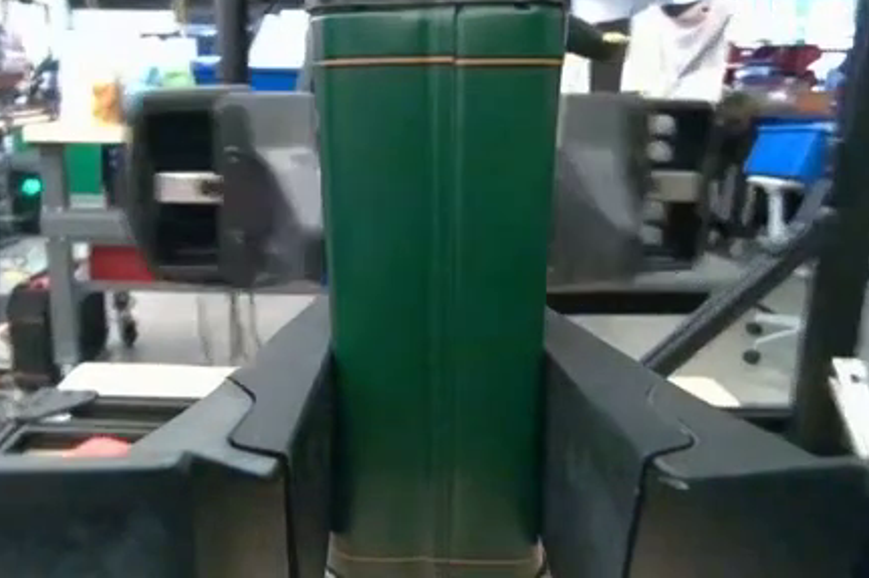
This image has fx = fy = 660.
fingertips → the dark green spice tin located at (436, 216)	3.7 cm
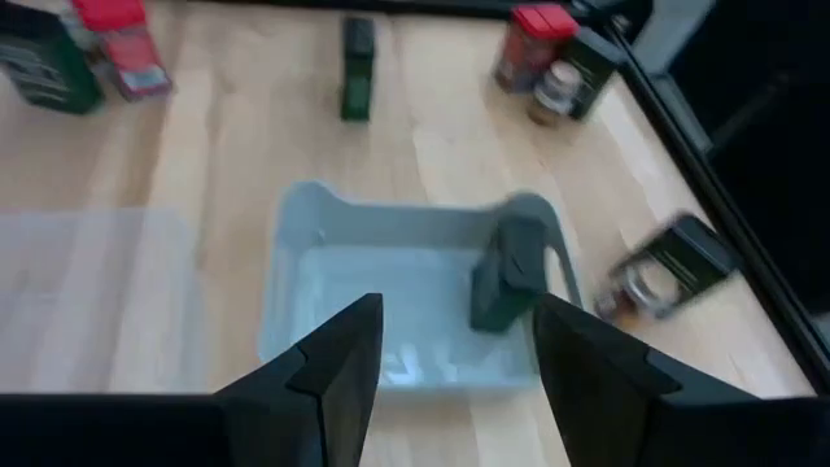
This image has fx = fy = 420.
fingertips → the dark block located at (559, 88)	39.4 cm
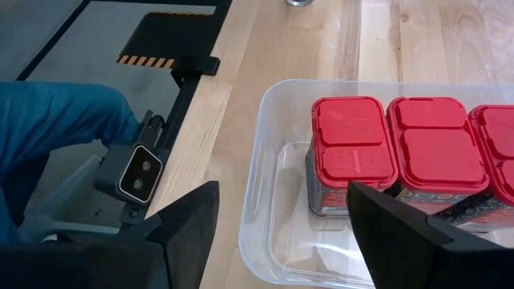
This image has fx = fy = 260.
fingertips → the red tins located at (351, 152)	6.7 cm
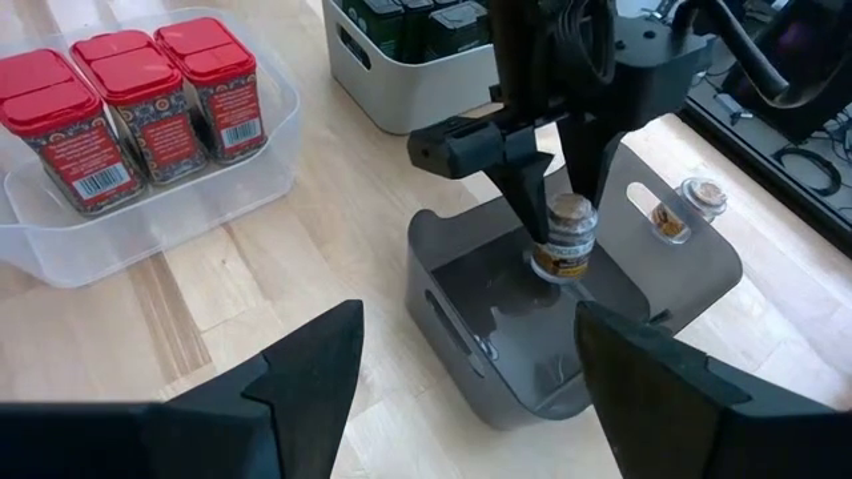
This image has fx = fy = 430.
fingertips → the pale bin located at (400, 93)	28.7 cm
